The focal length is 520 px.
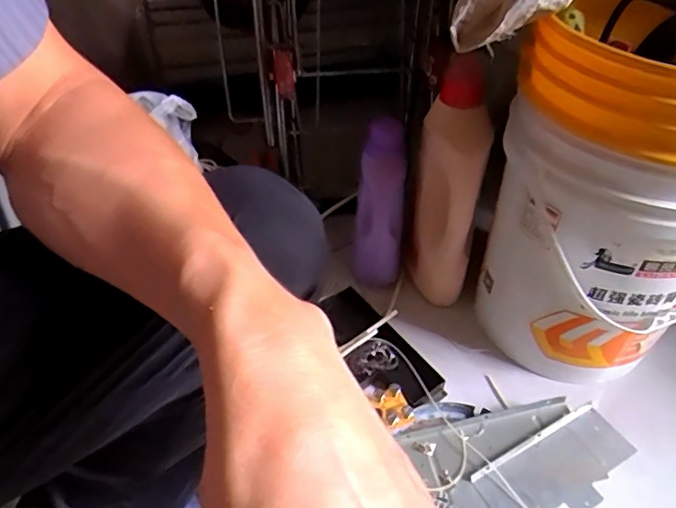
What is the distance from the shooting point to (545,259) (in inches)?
25.04

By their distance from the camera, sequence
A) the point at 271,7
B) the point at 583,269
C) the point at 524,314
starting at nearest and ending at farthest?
the point at 583,269
the point at 524,314
the point at 271,7

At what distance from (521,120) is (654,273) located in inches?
8.92

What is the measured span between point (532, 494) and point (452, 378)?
0.194 metres

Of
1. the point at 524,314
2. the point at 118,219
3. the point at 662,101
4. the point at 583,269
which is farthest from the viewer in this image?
the point at 524,314

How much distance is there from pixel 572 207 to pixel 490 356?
0.299 metres

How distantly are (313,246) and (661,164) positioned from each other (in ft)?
1.126

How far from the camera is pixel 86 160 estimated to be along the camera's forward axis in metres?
0.257

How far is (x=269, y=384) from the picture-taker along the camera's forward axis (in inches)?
6.93

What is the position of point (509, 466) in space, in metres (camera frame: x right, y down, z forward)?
(0.209, 0.257, 0.627)

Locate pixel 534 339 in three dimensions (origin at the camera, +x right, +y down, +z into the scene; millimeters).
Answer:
(274, 119, 720)

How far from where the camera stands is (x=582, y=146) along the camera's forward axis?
52.3cm

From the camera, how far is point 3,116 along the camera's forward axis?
0.899ft

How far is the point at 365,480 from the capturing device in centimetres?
17.1

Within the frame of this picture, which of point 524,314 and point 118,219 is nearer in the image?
point 118,219

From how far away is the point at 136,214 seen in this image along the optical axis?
237 mm

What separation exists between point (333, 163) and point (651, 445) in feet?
2.184

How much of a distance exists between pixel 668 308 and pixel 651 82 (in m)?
0.308

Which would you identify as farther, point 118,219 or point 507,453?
point 507,453

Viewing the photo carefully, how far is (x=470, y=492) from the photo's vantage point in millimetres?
608

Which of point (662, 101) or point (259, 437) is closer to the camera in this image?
point (259, 437)

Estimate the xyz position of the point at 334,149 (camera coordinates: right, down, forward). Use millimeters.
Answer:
(-6, -192, 945)

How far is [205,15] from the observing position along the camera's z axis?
901 mm
